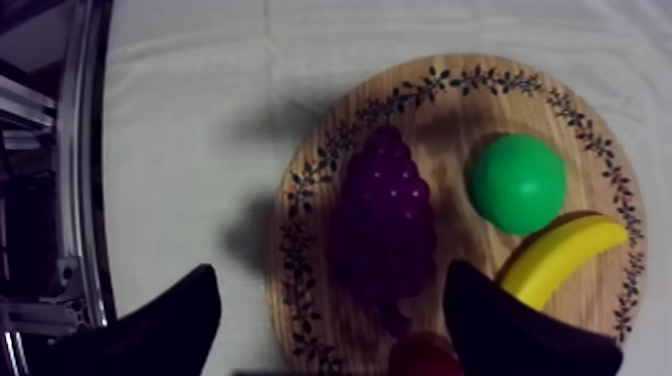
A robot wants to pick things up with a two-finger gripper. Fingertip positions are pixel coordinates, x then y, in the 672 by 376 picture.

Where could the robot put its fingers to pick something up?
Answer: [[498, 123], [524, 247]]

